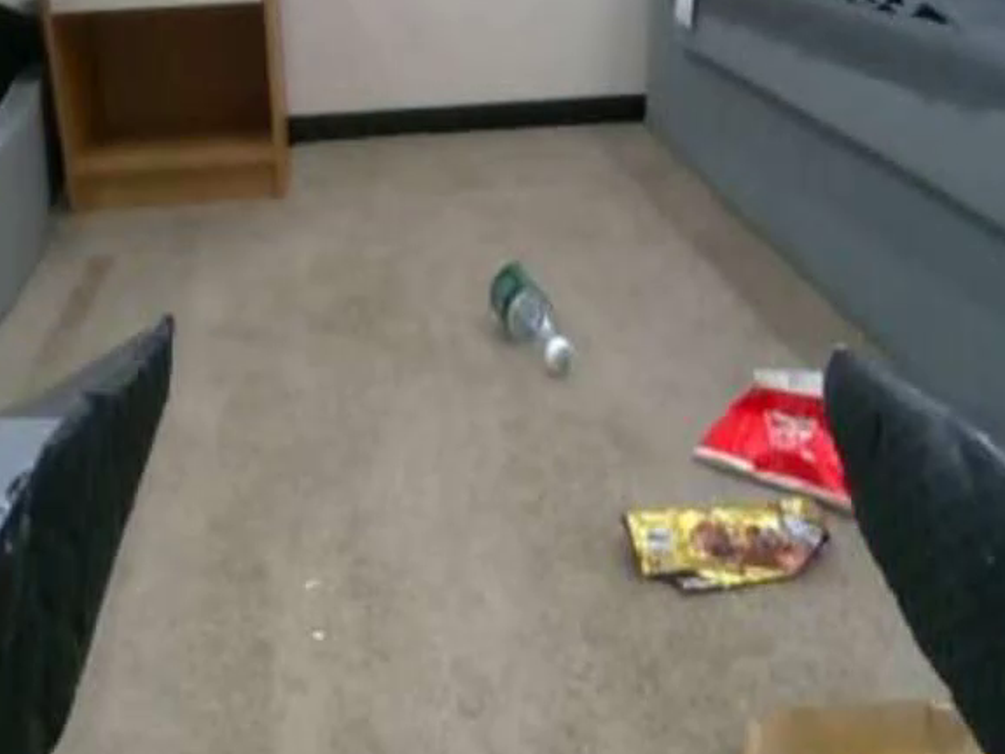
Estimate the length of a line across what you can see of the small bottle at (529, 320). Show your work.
Actual size ≈ 14.4 cm
Edge pixels: (500, 271), (562, 374)
Size in the image = √((562 − 500)² + (374 − 271)²) = 120 px
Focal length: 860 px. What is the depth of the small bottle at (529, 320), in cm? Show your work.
Distance = focal length × actual size ÷ size in the image = 860 × 14.4 ÷ 120 = 103.2 cm
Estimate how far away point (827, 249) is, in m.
1.200
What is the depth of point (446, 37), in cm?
189.1
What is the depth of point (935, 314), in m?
0.973
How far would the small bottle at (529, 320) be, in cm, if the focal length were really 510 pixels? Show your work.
Distance = focal length × actual size ÷ size in the image = 510 × 14.4 ÷ 120 = 61.2 cm
